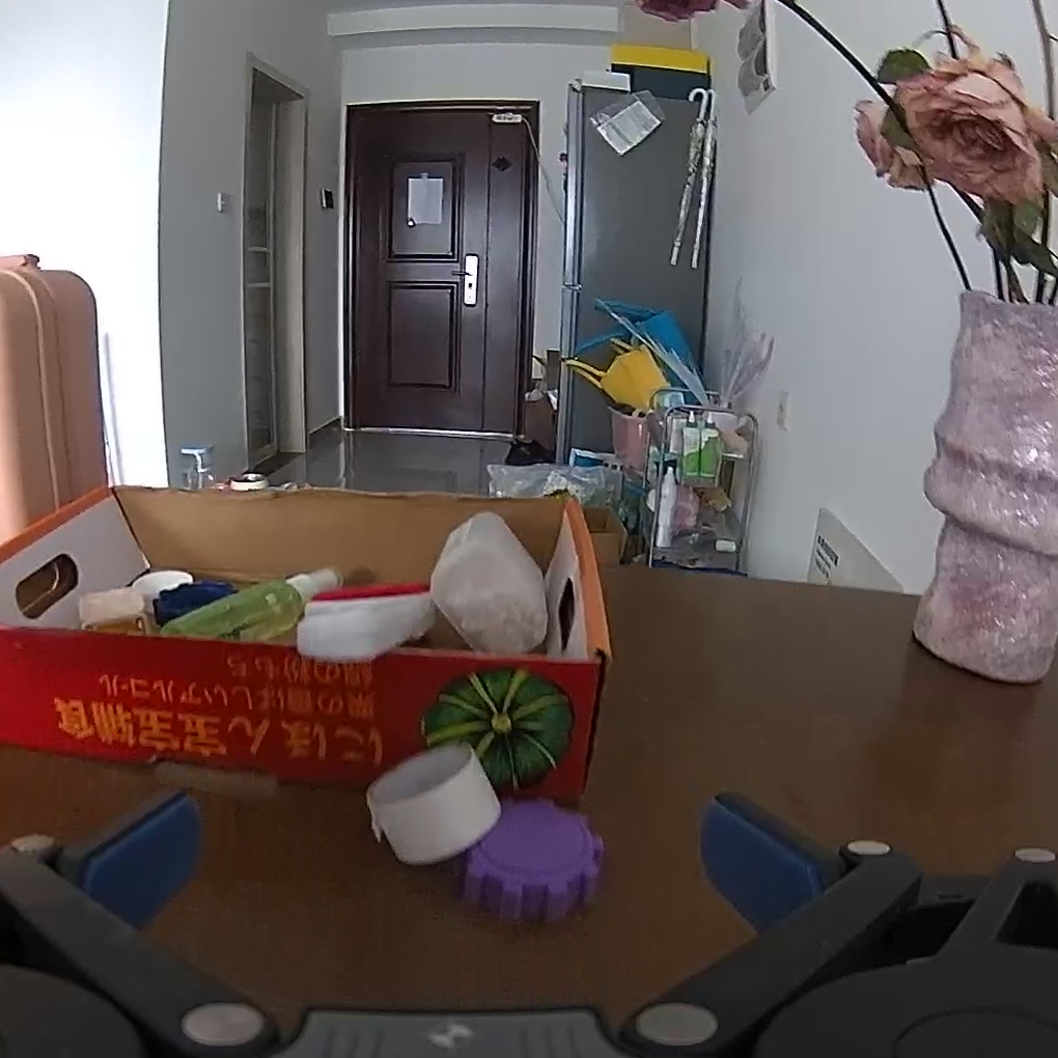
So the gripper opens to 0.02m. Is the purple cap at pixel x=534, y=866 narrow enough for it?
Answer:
No.
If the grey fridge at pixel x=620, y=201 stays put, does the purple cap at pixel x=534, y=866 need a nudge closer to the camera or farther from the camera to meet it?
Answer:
Farther.
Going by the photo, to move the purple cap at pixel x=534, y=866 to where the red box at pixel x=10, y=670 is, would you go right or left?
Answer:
Left.
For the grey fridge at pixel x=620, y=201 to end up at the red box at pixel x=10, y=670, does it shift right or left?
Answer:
Left.
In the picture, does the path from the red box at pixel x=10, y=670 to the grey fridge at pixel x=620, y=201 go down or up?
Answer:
Up.
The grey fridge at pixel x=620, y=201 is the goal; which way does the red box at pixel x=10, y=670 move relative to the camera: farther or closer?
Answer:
Farther.
